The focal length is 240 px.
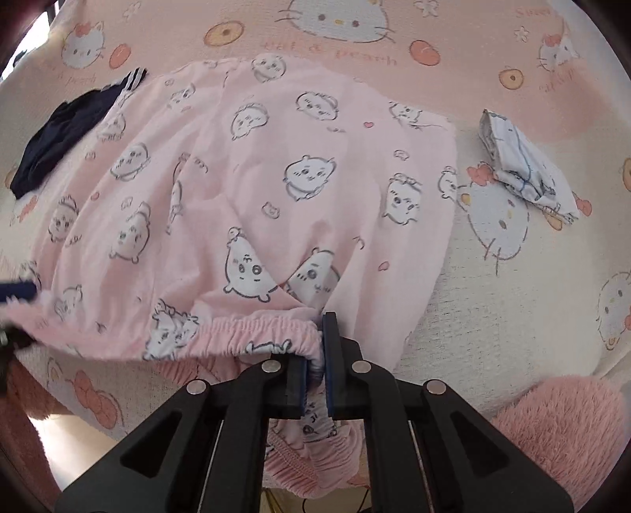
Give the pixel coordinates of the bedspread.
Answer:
(513, 276)

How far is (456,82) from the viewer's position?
9.47 inches

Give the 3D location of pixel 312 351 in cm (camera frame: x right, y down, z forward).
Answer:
(0.0, 3.2, 8.3)

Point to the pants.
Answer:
[67, 130]

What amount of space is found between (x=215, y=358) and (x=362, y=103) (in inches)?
8.29

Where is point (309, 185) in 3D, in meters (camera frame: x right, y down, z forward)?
(-0.003, -0.043, 0.134)

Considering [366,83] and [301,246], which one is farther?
[366,83]

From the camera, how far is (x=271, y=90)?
166mm

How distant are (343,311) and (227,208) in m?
0.080

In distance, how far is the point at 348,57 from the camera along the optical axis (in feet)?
0.741

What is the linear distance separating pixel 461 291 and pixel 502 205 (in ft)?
0.311

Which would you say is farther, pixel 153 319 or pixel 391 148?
pixel 391 148

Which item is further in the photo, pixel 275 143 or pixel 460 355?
pixel 275 143

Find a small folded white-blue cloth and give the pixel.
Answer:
[525,169]

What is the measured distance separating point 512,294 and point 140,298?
0.222m

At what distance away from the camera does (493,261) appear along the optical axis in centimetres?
12.3

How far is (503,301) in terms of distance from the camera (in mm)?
113

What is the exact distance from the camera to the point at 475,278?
0.117 m

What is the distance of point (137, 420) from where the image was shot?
0.089 metres

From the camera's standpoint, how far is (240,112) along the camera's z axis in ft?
0.497
